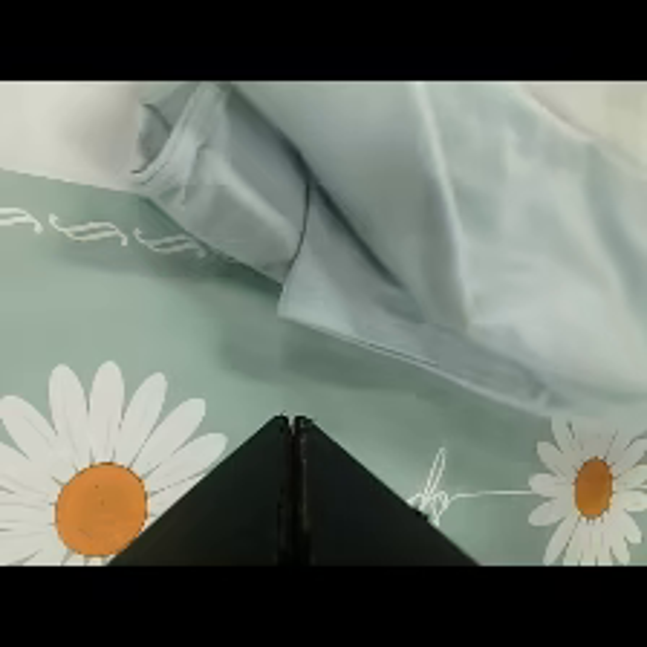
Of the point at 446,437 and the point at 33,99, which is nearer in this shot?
the point at 33,99

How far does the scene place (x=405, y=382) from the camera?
366 mm

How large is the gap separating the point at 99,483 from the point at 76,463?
0.042 ft

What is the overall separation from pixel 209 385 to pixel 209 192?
0.085m

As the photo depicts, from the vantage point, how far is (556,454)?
0.423 metres

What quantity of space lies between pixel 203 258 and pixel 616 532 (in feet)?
1.078

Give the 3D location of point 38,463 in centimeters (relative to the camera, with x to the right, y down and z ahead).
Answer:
(-10.3, 5.1, 27.2)

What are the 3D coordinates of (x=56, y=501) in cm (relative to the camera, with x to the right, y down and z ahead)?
(-9.7, 6.6, 27.5)

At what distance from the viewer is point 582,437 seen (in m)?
0.436

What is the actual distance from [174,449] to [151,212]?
10.3cm

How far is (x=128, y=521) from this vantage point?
11.38 inches

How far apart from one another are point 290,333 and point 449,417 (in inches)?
4.30

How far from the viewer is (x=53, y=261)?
27.7 centimetres

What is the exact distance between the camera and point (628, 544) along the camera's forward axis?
17.95 inches

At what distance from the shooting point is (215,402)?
12.23 inches

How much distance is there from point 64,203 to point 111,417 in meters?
0.089

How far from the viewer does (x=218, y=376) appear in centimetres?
31.2

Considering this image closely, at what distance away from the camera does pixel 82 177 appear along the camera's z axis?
0.930 ft

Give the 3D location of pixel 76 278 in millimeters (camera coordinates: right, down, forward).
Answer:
(-91, -23, 281)

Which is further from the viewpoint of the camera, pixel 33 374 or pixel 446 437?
pixel 446 437
